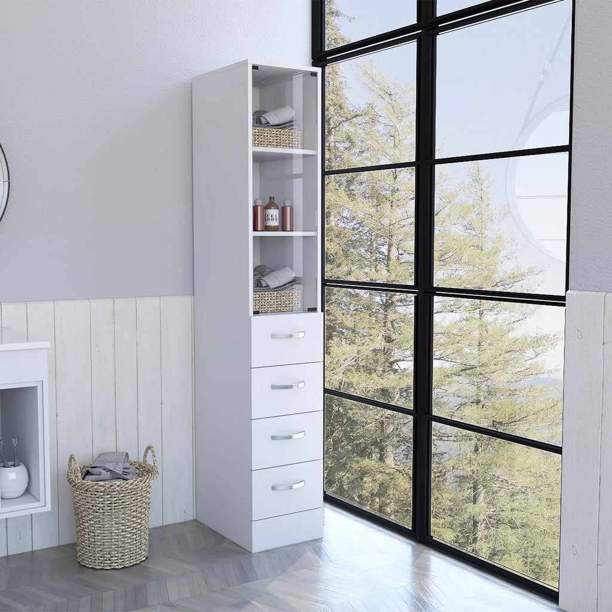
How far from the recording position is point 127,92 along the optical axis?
3012 millimetres

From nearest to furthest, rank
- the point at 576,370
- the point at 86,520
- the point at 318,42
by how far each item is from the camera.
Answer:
1. the point at 576,370
2. the point at 86,520
3. the point at 318,42

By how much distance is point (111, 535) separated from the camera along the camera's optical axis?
8.98 feet

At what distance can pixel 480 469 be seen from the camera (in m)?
2.70

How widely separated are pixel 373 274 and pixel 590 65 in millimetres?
1238

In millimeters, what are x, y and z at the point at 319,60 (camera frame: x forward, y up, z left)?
(3412, 1122, -61)

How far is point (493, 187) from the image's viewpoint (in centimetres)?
260

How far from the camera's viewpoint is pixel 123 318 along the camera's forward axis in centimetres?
305

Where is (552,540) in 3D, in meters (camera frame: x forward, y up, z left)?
(2.48, -0.78, -0.82)

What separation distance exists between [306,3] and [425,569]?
2474mm

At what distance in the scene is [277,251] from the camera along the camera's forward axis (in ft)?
9.66

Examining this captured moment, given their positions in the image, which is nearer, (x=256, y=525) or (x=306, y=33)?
(x=256, y=525)

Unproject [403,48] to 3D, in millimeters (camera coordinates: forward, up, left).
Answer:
(2967, 1020, -385)

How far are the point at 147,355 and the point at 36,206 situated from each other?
74cm

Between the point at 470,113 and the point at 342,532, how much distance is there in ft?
5.67

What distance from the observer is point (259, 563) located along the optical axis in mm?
2781

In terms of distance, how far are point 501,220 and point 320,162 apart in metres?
0.85

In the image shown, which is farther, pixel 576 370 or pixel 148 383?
pixel 148 383

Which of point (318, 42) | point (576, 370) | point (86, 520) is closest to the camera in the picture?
point (576, 370)

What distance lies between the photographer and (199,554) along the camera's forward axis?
9.43 feet

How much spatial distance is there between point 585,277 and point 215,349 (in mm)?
1478

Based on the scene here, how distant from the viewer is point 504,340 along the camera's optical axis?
8.47ft
